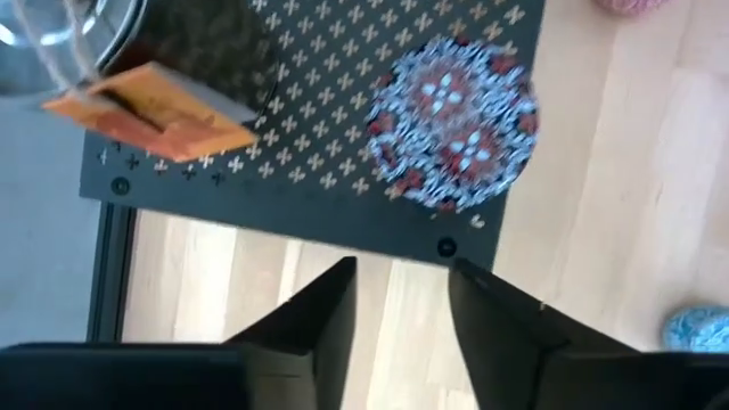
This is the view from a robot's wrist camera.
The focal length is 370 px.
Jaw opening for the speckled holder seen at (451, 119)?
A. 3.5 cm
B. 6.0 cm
B. 6.0 cm
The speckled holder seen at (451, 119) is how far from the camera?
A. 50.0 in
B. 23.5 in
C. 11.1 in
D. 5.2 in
D. 5.2 in
